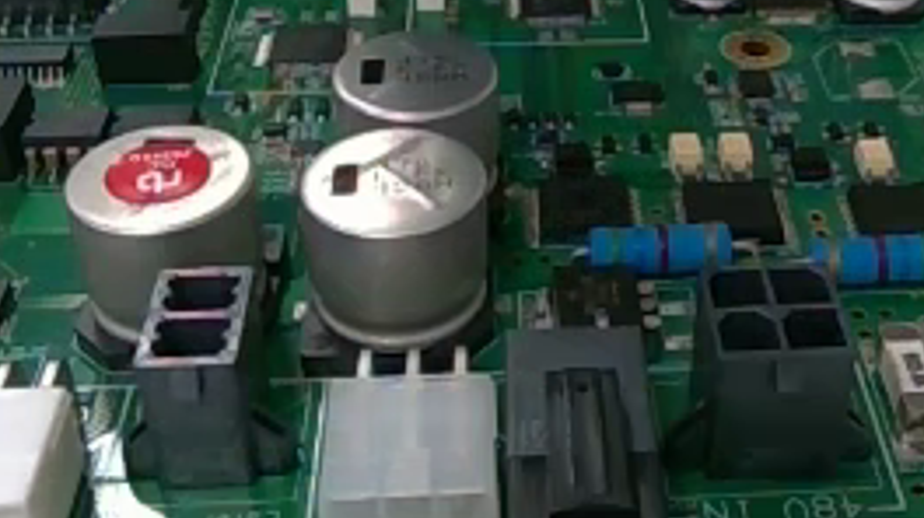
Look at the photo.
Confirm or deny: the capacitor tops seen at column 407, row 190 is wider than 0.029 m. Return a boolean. False
